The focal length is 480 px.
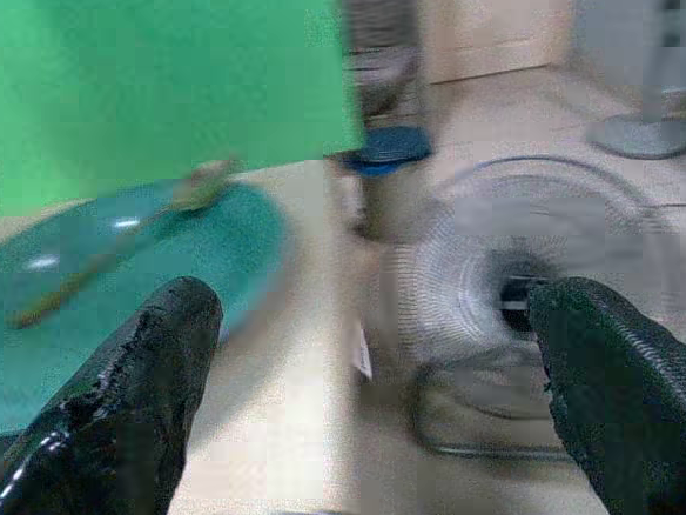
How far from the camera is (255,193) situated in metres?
0.341

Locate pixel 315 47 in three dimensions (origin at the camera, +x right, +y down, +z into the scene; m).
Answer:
(-0.023, -0.176, 0.398)

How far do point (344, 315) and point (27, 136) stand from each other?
1.166 feet

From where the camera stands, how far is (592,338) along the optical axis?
0.078 m

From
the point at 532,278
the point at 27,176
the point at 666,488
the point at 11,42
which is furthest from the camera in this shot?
the point at 532,278

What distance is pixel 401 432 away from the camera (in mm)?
940

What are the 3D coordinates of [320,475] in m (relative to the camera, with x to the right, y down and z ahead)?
(-0.010, 0.092, 0.205)

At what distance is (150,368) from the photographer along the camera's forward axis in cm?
7.3

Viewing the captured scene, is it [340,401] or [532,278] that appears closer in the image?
[340,401]

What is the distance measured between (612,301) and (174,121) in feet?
1.383

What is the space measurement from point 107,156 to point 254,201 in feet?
0.658

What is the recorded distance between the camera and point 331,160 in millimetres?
451

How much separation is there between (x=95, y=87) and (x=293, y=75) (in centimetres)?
17.1

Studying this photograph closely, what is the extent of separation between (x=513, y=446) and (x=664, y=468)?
92.1 centimetres

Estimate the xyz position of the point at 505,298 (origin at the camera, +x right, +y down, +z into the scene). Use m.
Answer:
(0.255, 0.063, 0.753)

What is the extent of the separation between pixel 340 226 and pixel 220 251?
92mm

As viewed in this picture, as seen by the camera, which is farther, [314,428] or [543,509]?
[543,509]

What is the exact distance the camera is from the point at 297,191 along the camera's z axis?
1.342 ft

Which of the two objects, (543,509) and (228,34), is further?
(543,509)

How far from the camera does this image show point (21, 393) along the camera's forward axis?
25.6 centimetres

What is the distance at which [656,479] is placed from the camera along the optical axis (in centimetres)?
6.6

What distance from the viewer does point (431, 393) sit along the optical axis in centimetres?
99.0

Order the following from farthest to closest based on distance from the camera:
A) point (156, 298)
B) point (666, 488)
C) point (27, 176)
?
point (27, 176)
point (156, 298)
point (666, 488)
